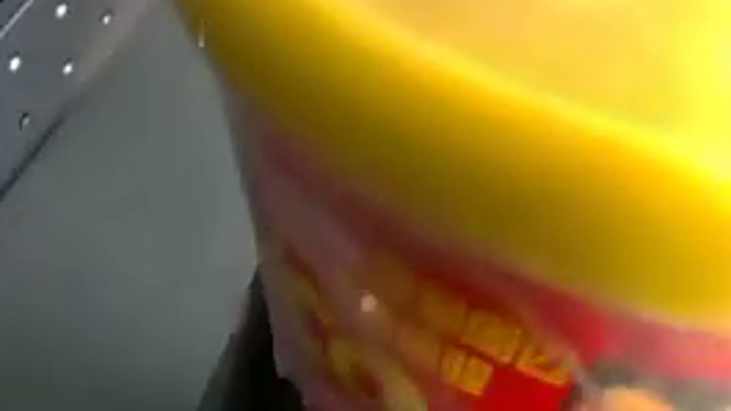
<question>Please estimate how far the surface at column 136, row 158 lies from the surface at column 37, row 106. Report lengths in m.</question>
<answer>0.034 m or so.</answer>
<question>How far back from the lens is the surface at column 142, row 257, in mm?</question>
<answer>It's about 275 mm away.</answer>
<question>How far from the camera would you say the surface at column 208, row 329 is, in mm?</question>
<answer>261 mm.</answer>
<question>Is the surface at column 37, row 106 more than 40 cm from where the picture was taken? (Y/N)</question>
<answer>N.</answer>
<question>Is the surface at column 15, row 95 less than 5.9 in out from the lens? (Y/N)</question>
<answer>N.</answer>
